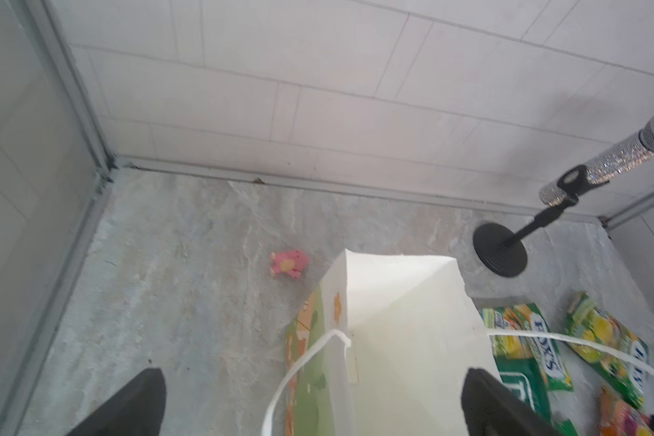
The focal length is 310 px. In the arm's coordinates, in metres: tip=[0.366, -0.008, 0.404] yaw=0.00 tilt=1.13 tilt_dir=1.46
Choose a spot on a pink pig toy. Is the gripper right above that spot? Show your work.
Pink pig toy: pixel (290, 263)
Where the gripper would land: (245, 435)
Error right in the picture ≈ 0.040 m
Error up in the picture ≈ 0.212 m
Picture right, in the arm's axes = (cos(yaw), sin(yaw)) = (cos(0.00), sin(0.00)) = (1.000, 0.000)
Picture up, in the arm's axes = (-sin(yaw), cos(yaw)) = (0.000, 1.000)
Move = error right × picture right + error up × picture up = 0.040 × (1.000, 0.000) + 0.212 × (0.000, 1.000) = (0.040, 0.212) m
Target = tip + move = (0.366, -0.008) + (0.040, 0.212) = (0.406, 0.204) m
Length of the move = √(0.040² + 0.212²) = 0.216 m
Lined up (within 0.02 m)? 0.216 ≥ 0.02, so no
